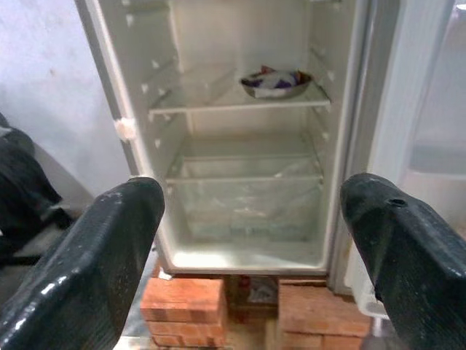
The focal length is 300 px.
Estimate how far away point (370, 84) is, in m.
0.455
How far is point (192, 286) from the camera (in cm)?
79.9
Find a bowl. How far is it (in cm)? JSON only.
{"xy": [276, 82], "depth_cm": 62.5}
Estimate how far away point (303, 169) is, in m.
0.713
